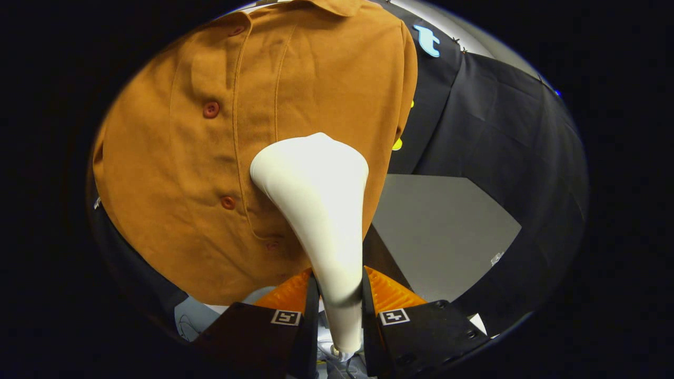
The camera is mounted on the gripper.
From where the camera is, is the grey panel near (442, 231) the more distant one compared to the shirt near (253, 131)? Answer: yep
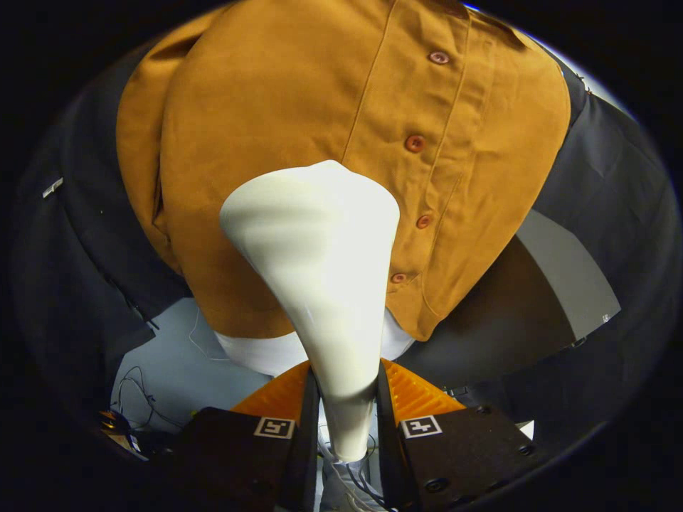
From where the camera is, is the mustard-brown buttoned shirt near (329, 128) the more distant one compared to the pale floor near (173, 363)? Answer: nope
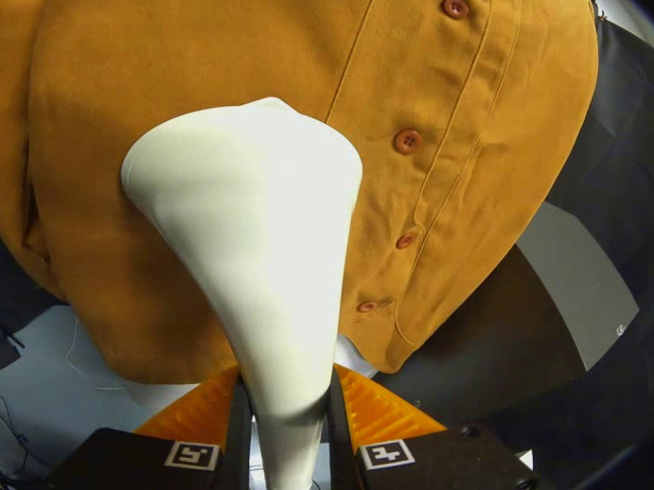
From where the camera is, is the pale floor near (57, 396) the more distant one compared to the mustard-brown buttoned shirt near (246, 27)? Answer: yep
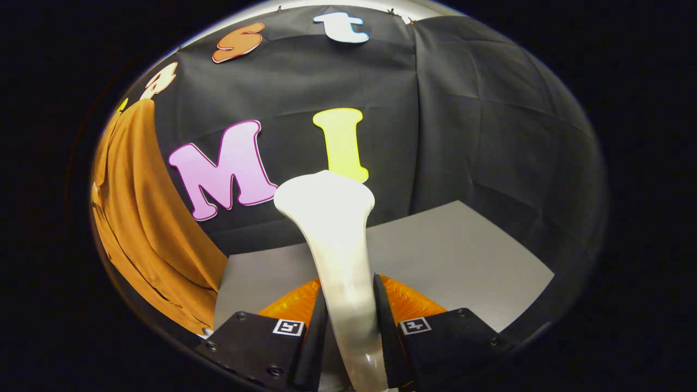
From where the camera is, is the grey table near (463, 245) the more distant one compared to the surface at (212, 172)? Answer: nope
